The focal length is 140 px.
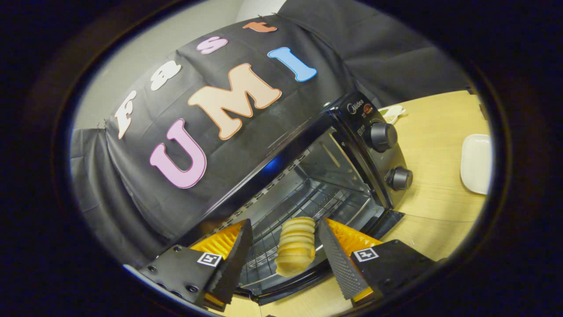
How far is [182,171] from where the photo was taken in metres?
0.524

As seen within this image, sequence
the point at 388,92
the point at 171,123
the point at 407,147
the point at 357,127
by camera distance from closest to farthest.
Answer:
the point at 357,127 < the point at 407,147 < the point at 171,123 < the point at 388,92

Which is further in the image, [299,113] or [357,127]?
[299,113]

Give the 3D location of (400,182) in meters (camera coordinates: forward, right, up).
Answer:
(0.137, 0.147, -0.026)

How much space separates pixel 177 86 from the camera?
46.1cm

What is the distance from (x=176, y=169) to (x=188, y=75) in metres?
0.550

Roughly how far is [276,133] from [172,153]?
1.619ft

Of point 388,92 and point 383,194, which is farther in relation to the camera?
point 388,92

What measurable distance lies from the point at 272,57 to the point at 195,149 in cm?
64.7

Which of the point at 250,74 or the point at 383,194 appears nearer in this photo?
the point at 383,194

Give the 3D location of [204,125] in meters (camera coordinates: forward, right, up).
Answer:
(0.525, -0.340, 0.187)

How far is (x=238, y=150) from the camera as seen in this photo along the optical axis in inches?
22.58

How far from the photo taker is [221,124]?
543mm

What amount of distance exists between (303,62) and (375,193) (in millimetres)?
815

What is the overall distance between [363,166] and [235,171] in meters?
0.527

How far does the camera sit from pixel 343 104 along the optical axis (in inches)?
4.61

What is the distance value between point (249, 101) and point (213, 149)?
27.8cm

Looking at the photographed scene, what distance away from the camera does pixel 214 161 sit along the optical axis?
55.3 cm

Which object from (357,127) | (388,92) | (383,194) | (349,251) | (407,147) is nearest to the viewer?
(349,251)

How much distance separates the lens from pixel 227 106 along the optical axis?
539mm

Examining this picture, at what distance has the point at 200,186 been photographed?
21.71 inches

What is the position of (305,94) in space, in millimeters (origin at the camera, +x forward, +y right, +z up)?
(624, 102, 390)

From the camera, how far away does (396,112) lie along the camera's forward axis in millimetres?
370
